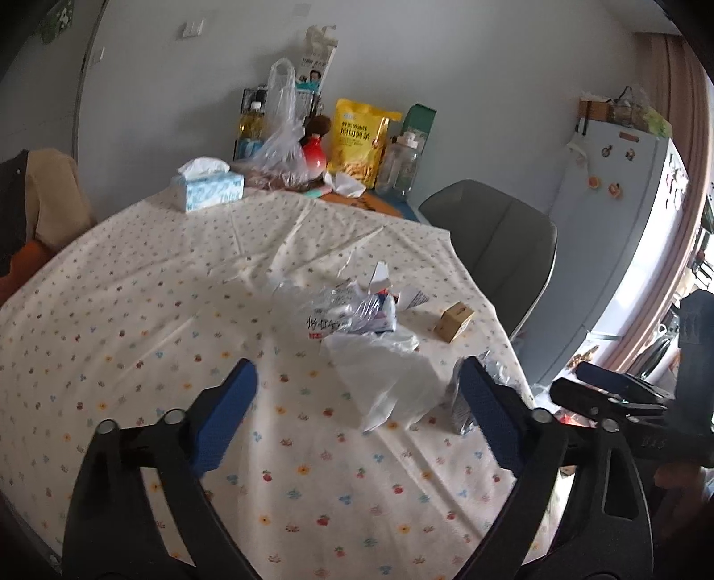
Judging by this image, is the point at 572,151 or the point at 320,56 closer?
the point at 320,56

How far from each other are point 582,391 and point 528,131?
1210 millimetres

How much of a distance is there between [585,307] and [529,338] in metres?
0.347

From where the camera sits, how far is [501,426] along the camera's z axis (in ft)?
0.239

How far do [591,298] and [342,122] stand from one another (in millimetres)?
1109

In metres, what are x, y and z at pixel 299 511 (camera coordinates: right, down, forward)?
(-0.036, 0.139, 0.125)

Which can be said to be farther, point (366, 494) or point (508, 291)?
point (508, 291)

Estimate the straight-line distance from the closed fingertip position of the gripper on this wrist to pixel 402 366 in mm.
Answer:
87

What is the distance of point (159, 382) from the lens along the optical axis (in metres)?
0.167

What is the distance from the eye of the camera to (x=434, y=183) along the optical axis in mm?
1039

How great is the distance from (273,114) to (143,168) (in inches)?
34.50

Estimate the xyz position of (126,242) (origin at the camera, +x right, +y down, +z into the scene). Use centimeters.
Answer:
(-35.0, -6.7, 30.4)

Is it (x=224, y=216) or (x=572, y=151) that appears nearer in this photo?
(x=224, y=216)

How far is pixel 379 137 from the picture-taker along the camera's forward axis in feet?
2.568

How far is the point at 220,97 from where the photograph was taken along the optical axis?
824mm

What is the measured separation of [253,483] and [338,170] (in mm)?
819

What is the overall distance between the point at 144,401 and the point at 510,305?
0.794 metres

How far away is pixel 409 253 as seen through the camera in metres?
0.497

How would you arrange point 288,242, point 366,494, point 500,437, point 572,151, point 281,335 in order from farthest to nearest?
point 572,151 → point 288,242 → point 281,335 → point 366,494 → point 500,437

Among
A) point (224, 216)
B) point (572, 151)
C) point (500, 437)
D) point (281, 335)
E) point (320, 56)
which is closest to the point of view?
point (500, 437)

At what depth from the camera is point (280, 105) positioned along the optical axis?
59.0cm

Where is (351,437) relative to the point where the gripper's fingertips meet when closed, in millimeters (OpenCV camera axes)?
(-4, 78, 51)

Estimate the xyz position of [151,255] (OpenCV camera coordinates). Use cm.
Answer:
(-28.1, -4.2, 29.7)

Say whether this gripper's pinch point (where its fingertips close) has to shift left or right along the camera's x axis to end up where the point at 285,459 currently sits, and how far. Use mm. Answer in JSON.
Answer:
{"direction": "left", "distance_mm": 48}

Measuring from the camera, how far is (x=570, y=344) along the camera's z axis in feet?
2.800

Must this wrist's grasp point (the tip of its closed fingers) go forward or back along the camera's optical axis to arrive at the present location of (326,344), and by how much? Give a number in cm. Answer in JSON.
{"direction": "forward", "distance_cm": 9.5}

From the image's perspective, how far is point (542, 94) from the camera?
775 mm
